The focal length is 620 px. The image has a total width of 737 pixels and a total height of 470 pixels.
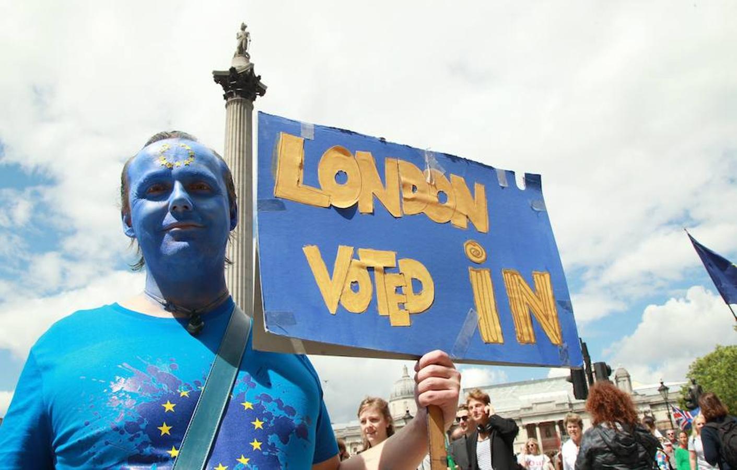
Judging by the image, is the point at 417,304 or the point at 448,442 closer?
the point at 417,304

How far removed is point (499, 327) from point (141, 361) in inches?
60.1

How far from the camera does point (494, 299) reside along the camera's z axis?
273cm

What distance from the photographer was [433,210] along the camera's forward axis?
277 centimetres

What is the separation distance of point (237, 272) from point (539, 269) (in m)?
13.0

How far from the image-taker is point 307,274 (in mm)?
2256

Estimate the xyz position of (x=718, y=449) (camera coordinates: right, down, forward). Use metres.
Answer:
(3.43, 2.11, 6.04)

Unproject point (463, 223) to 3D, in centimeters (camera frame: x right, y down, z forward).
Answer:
(44, -5, 284)

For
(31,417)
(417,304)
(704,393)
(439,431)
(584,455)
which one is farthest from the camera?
(704,393)

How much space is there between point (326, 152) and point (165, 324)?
103cm

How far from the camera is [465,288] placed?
2.66m

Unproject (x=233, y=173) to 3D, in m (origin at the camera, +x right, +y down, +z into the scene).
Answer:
(-3.68, -1.69, 16.80)

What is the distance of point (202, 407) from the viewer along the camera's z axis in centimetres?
168

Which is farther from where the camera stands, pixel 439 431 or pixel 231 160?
pixel 231 160

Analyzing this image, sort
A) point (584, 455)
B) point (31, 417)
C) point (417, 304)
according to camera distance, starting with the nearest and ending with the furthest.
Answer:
1. point (31, 417)
2. point (417, 304)
3. point (584, 455)

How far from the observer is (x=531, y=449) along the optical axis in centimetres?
1088

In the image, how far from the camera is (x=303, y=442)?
71.4 inches

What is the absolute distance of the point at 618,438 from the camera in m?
4.70

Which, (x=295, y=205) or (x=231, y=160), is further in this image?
(x=231, y=160)

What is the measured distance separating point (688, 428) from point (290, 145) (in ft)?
48.9

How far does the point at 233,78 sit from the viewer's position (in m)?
18.8

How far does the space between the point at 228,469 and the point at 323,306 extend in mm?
738

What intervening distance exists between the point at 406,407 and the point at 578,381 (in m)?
56.4
